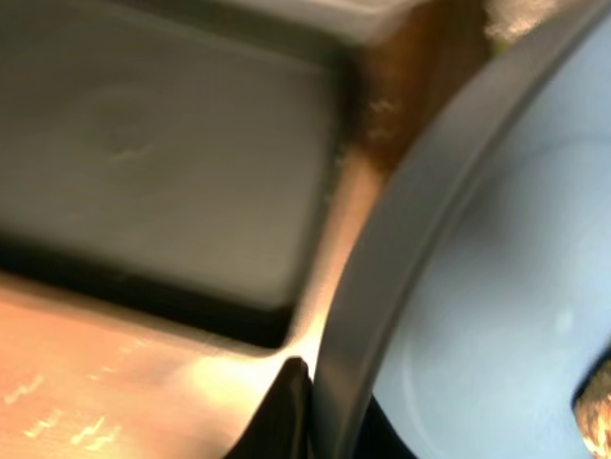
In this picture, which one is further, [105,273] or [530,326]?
[105,273]

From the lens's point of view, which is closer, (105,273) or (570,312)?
(570,312)

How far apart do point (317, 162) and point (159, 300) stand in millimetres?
142

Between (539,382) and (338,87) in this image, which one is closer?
(539,382)

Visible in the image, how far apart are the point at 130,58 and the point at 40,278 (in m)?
0.161

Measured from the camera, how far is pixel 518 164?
108mm

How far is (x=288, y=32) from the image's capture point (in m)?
0.264

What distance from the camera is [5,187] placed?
282 mm

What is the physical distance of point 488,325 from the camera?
0.122 metres

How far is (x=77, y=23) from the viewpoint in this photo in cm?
26.9

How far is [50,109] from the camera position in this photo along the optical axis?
0.904ft

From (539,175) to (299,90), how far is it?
18.6 centimetres

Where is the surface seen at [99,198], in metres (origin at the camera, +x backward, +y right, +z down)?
(-0.281, -0.137, -0.021)

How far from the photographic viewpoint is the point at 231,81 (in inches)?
10.58

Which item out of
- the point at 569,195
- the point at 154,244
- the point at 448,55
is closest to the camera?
the point at 569,195

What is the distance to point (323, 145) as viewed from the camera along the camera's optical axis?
0.270 metres

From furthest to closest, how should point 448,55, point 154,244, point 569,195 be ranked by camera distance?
1. point 154,244
2. point 448,55
3. point 569,195

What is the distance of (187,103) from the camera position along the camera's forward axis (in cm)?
27.1

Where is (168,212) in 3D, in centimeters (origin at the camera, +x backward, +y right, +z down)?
(-27.9, -9.1, -1.2)

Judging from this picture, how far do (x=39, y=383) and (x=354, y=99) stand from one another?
0.296 metres

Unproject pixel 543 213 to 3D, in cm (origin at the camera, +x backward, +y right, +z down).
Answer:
(-11.7, 6.8, -0.5)

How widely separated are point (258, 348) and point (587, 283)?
0.689ft
